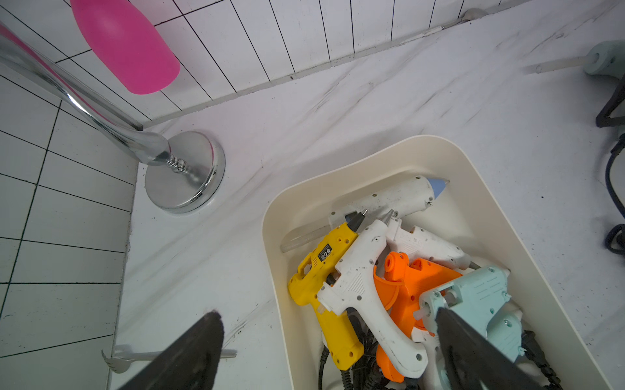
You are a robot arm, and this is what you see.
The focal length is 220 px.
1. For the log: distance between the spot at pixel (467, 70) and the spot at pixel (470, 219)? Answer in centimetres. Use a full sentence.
The spot at pixel (467, 70) and the spot at pixel (470, 219) sit about 24.5 cm from each other.
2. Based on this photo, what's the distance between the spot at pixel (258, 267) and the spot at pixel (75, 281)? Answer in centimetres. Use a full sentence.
Measured in 3D, the distance from the spot at pixel (258, 267) to the spot at pixel (75, 281) is 28.3 cm.
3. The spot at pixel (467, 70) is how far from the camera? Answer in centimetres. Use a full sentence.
The picture puts the spot at pixel (467, 70) at a depth of 36.2 cm.
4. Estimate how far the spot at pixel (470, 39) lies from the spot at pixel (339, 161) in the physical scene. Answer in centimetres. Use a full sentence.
The actual distance between the spot at pixel (339, 161) and the spot at pixel (470, 39) is close to 30.8 cm.
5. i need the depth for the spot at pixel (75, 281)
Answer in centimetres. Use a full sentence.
The z-distance from the camera to the spot at pixel (75, 281) is 33.2 cm.
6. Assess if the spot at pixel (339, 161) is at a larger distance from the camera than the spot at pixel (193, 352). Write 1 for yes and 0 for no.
1
